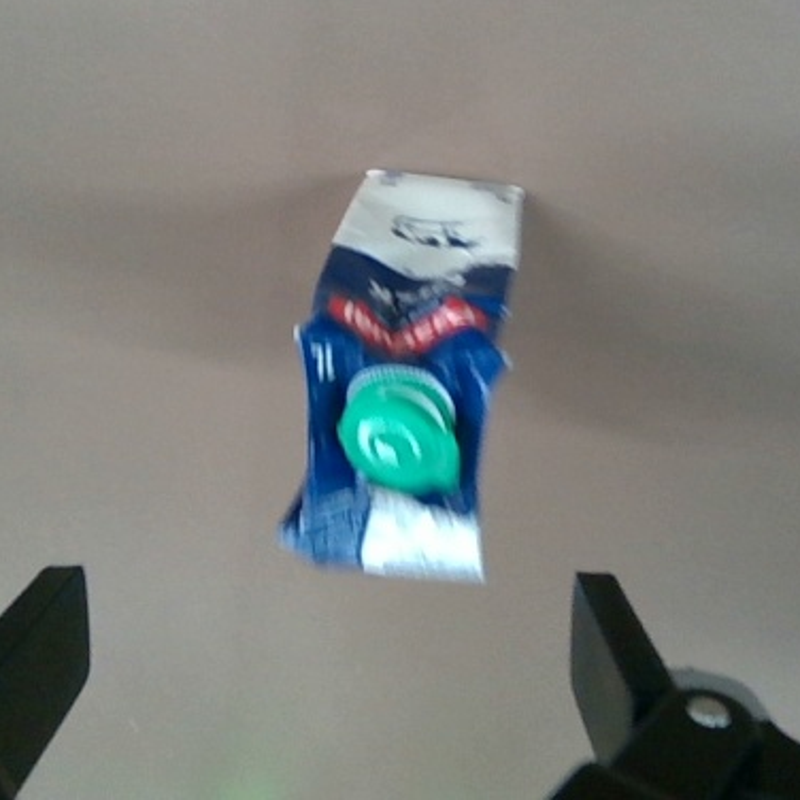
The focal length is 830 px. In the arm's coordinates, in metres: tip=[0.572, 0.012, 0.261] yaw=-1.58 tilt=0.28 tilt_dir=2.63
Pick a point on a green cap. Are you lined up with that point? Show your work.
Green cap: at (394, 428)
Going straight down, the gripper lands at: (382, 430)
Offset right in the image ≈ 0.003 m
Offset up in the image ≈ 0.001 m
Image right, in the arm's axes = (cos(yaw), sin(yaw)) = (cos(-1.58), sin(-1.58)) = (-0.009, -1.000)
Image up, in the arm's axes = (-sin(yaw), cos(yaw)) = (1.000, -0.009)
Move = offset right × image right + offset up × image up = 0.003 × (-0.009, -1.000) + 0.001 × (1.000, -0.009) = (0.001, -0.003) m
Target = tip + move = (0.572, 0.012) + (0.001, -0.003) = (0.573, 0.009) m
Distance to move = √(0.001² + (-0.003)²) = 0.003 m
Lined up (within 0.02 m)? 0.003 < 0.02, so yes
